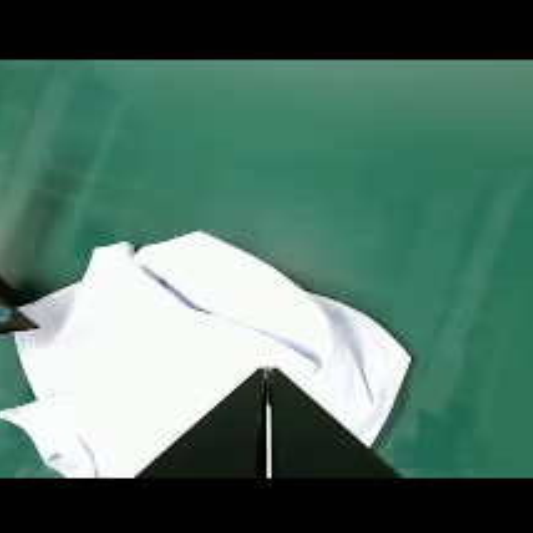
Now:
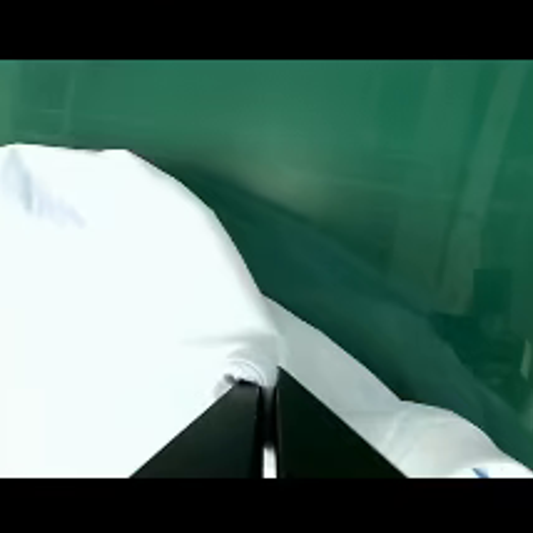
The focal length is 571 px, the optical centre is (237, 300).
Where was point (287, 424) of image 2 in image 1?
on the gripper
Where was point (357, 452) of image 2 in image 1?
on the gripper
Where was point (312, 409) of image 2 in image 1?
on the gripper
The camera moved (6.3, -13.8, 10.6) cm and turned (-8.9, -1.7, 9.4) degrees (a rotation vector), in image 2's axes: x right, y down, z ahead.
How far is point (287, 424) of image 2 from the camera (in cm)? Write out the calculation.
Match in image 1: it moves with the camera, so can't triangulate
Depth by eye ≈ 12.9 cm
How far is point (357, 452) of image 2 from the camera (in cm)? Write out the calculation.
Match in image 1: it moves with the camera, so can't triangulate
Depth by eye ≈ 11.5 cm
